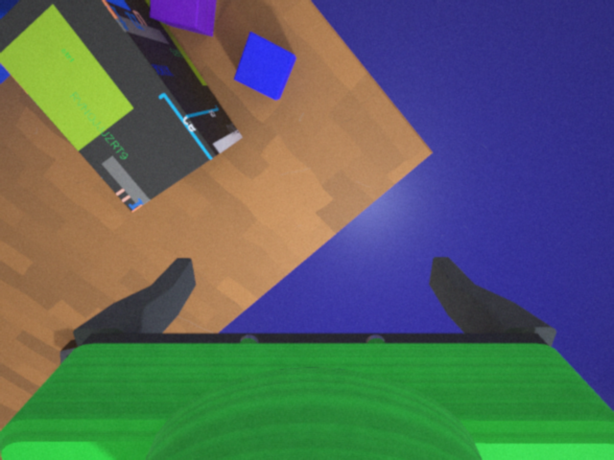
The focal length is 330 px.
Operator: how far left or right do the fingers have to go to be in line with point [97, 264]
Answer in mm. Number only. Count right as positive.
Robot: -251
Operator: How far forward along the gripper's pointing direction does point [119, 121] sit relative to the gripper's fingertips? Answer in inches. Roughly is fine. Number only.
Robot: 5
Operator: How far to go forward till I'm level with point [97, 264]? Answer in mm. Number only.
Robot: 213
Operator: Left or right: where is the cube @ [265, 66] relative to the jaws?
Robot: left
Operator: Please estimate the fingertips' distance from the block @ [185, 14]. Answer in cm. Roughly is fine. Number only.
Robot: 23
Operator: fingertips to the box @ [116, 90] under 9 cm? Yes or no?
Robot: No.
